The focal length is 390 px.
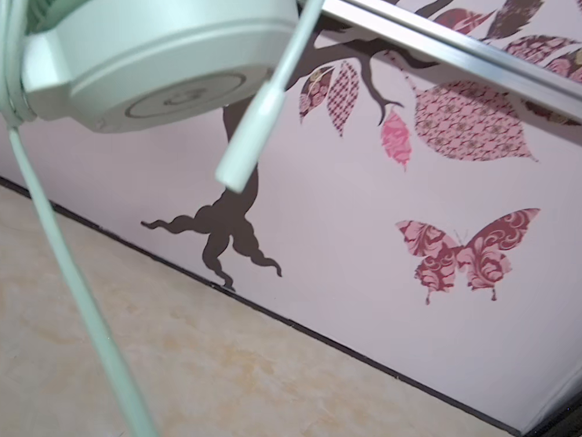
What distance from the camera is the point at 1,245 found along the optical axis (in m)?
0.477

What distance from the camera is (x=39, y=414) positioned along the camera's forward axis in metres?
0.337

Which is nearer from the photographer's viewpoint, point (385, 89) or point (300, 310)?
point (385, 89)

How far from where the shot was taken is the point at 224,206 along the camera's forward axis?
0.631 m

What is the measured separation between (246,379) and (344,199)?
0.288 m

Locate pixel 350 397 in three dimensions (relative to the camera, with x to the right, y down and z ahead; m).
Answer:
(0.079, 0.240, 0.576)

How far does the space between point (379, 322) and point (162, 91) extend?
626mm

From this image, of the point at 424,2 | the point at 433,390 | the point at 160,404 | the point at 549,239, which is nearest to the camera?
the point at 160,404

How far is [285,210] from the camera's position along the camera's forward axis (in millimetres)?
631

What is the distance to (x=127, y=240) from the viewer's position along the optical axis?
2.116 feet

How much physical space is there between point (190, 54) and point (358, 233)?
54.4 cm

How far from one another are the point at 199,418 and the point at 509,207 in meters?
0.494

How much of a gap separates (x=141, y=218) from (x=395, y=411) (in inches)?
19.08

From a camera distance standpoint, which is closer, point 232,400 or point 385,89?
point 232,400

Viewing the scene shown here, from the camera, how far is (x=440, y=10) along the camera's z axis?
1.702ft

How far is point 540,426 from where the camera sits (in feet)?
2.378

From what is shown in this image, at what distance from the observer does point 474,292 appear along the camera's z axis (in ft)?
2.193

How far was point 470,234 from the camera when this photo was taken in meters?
0.634

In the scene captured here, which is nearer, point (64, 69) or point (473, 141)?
point (64, 69)

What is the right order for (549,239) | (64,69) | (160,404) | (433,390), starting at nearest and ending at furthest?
1. (64,69)
2. (160,404)
3. (549,239)
4. (433,390)

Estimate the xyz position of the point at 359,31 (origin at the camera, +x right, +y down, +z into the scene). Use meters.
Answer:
(0.078, -0.218, 0.532)

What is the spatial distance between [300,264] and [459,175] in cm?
25.3

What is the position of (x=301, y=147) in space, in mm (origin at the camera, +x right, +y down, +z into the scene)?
(9, -96, 595)
